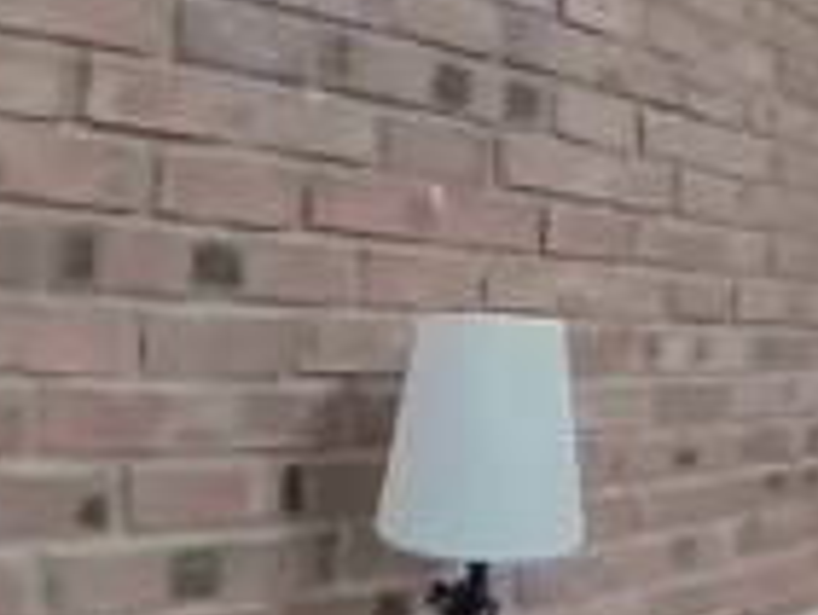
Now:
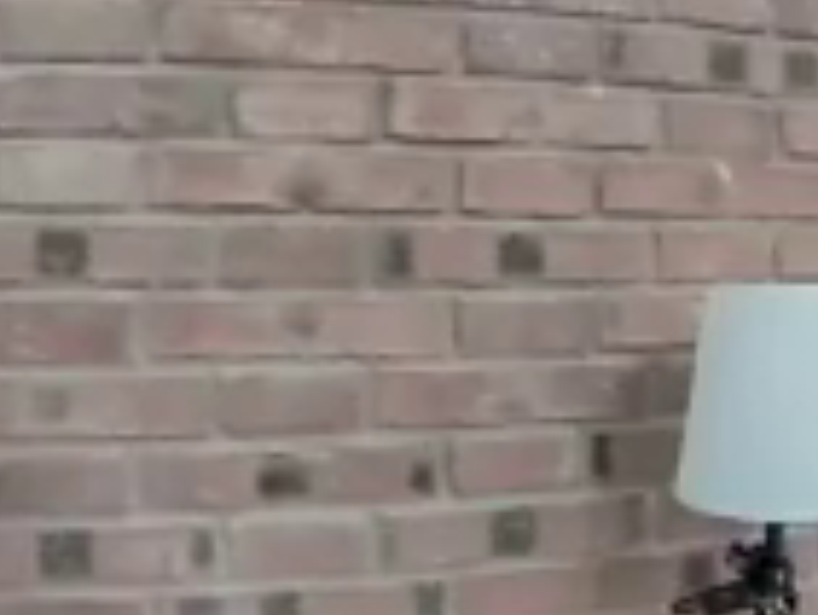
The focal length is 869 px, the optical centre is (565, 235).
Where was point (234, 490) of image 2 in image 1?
out of view
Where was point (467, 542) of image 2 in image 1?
[143, 584]
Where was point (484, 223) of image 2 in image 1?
[179, 227]
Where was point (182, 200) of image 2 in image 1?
out of view
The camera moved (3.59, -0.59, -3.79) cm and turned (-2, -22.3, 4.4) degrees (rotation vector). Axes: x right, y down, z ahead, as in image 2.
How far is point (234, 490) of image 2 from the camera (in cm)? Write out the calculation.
In image 1: out of view, so can't triangulate
Depth by eye ≈ 64.4 cm
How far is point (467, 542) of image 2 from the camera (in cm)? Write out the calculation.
In image 1: (143, 584)
Lens distortion: too large to triangulate
Depth by eye ≈ 69.9 cm
